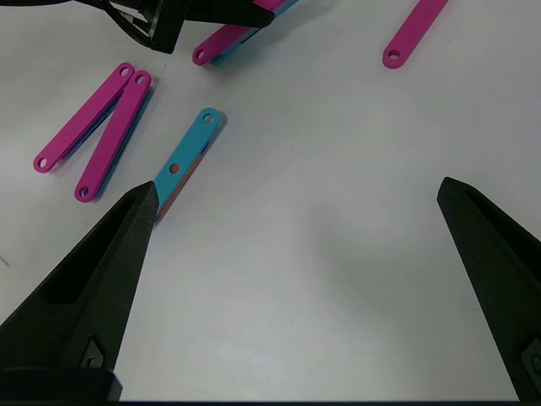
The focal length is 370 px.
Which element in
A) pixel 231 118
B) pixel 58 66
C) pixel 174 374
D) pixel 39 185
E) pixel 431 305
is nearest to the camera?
pixel 431 305

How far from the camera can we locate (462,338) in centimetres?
23.6

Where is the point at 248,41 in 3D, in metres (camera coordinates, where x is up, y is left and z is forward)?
(0.145, 0.020, 0.331)

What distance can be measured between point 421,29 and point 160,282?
0.945 ft

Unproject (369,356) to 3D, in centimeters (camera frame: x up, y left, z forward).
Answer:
(-10.3, -6.7, 24.5)

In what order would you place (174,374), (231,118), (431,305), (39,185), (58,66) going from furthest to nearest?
1. (58,66)
2. (39,185)
3. (231,118)
4. (174,374)
5. (431,305)

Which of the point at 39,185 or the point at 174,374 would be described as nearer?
the point at 174,374

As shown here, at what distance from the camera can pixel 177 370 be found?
0.27 meters

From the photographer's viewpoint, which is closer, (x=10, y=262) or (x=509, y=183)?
(x=509, y=183)

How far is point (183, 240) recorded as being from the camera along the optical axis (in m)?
0.29

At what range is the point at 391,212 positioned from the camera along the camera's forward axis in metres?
0.27

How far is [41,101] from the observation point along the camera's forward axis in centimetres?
36.5

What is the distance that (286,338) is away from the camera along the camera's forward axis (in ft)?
0.85

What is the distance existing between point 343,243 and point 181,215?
0.432 ft

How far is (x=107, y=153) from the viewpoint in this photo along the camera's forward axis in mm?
318

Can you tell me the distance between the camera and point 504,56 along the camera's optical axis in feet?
0.92

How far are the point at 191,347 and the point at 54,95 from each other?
281 mm

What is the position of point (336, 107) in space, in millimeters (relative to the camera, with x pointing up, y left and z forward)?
(77, -53, 297)

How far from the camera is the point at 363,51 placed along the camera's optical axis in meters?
0.30

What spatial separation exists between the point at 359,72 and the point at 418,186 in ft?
0.35

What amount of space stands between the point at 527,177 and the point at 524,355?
8.69 inches

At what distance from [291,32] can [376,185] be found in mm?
157

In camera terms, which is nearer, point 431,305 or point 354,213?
point 431,305
